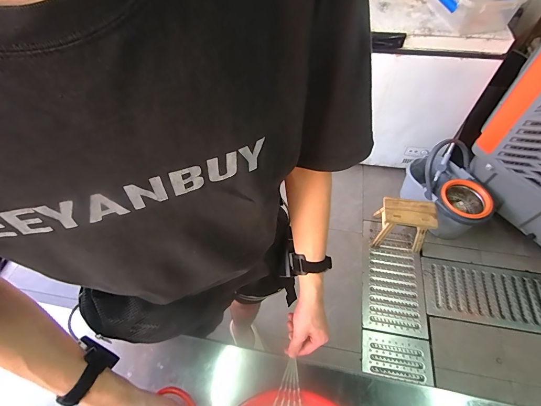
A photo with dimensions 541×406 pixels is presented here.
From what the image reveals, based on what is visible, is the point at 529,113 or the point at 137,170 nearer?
the point at 137,170

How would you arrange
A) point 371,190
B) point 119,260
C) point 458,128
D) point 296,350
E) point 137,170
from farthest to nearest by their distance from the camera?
point 371,190
point 458,128
point 296,350
point 119,260
point 137,170

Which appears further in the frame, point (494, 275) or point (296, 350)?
point (494, 275)

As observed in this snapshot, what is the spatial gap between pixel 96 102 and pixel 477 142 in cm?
161.0

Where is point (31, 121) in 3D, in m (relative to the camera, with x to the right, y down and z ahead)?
(-0.140, -0.048, 0.174)

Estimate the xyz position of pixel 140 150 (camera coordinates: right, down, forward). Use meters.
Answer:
(-0.094, -0.038, 0.215)

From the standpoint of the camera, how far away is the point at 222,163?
0.859ft

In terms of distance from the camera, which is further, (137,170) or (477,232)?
(477,232)

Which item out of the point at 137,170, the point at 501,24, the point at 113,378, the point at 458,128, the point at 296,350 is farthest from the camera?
the point at 458,128

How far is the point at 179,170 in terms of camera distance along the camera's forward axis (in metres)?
0.245

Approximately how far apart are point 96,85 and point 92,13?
0.125 feet

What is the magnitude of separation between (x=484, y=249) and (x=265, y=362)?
140.9 centimetres

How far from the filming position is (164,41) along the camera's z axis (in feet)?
0.565

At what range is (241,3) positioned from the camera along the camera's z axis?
0.613 feet

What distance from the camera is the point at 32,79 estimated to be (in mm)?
159

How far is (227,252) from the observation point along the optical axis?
37.2 centimetres

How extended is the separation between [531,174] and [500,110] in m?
0.293

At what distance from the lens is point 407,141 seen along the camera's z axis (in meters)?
1.631

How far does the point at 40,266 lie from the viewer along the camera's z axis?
0.303m

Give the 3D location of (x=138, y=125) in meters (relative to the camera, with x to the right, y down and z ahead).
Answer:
(-0.088, -0.052, 0.199)

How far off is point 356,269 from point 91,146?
1.455 meters

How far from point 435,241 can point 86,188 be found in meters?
1.673

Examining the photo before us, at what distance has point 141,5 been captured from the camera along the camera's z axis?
0.157 metres
